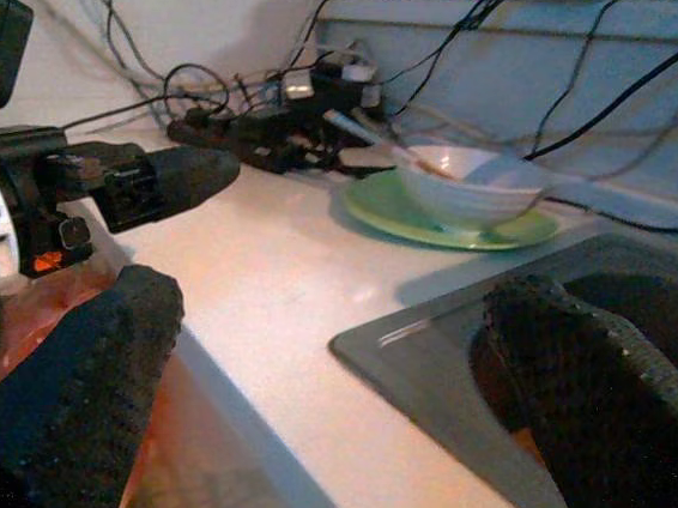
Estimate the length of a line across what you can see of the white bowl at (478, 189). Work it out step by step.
Real size ≈ 12.3 cm
Edges: (402, 181), (539, 197)
Apparent size = √((539 - 402)² + (197 - 181)²) = 138 px
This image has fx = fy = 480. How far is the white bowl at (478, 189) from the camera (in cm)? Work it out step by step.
Depth = focal length × real size / apparent size = 480 × 12.3 / 138 = 42.8 cm
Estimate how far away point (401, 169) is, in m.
0.474
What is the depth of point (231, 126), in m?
0.690
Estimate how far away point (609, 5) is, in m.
0.520
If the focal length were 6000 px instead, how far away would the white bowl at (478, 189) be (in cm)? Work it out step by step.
Depth = focal length × real size / apparent size = 6000 × 12.3 / 138 = 534.8 cm
